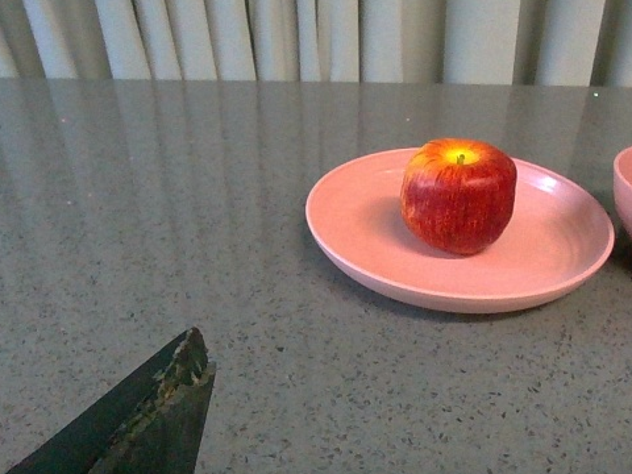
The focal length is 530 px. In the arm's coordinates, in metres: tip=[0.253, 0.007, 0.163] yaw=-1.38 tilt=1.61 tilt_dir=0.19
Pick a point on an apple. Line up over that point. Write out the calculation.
Apple: pixel (460, 195)
Going straight down, the gripper lands: below the image
Error right in the image ≈ 0.044 m
Error up in the image ≈ 0.191 m
Image right, in the arm's axes = (cos(yaw), sin(yaw)) = (cos(-1.38), sin(-1.38)) = (0.190, -0.982)
Image up, in the arm's axes = (-sin(yaw), cos(yaw)) = (0.982, 0.190)
Move = error right × image right + error up × image up = 0.044 × (0.190, -0.982) + 0.191 × (0.982, 0.190) = (0.196, -0.007) m
New position = tip + move = (0.253, 0.007) + (0.196, -0.007) = (0.449, 0.000) m
Length of the move = √(0.196² + (-0.007)²) = 0.196 m
Lined up before the move (within 0.02 m)? 0.196 ≥ 0.02, so no
